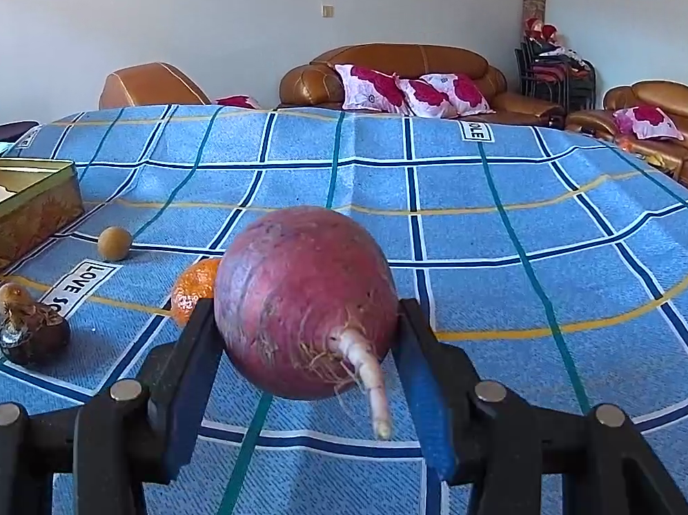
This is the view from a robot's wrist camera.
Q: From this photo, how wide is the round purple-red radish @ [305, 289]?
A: Just about 4.4 cm.
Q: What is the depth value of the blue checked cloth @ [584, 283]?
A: Approximately 23.3 cm.
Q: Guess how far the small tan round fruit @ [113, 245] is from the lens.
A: It's roughly 29.5 cm from the lens.
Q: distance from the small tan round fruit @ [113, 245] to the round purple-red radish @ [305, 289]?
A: Around 24.8 cm.
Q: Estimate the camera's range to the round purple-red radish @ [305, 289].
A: About 9.2 cm from the camera.
